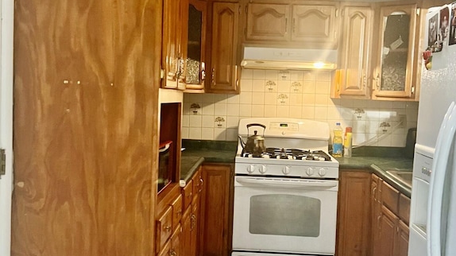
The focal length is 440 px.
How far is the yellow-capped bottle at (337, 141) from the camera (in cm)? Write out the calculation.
Opposite edges: (337, 122), (337, 157)
Physical size ~ 29.0 cm
Size in the image = 157 - 122 = 35 px
Depth = focal length * physical size / size in the image = 440 * 29.0 / 35 = 364.6 cm
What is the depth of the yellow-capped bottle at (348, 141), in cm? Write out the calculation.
Opposite edges: (348, 126), (347, 157)
Physical size ~ 25.5 cm
Size in the image = sqrt((348 - 347)**2 + (157 - 126)**2) = 31 px
Depth = focal length * physical size / size in the image = 440 * 25.5 / 31 = 361.9 cm
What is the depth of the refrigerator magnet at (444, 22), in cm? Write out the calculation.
Opposite edges: (445, 5), (443, 44)
Physical size ~ 14.4 cm
Size in the image = sqrt((445 - 443)**2 + (44 - 5)**2) = 39 px
Depth = focal length * physical size / size in the image = 440 * 14.4 / 39 = 162.5 cm
